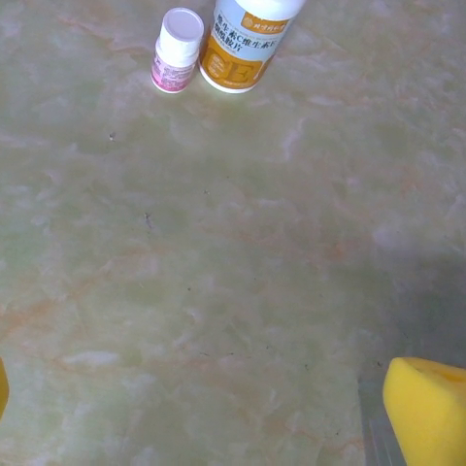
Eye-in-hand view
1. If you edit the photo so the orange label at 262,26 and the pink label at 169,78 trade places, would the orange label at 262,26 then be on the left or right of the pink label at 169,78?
Left
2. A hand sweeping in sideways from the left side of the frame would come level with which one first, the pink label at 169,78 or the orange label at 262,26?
The pink label
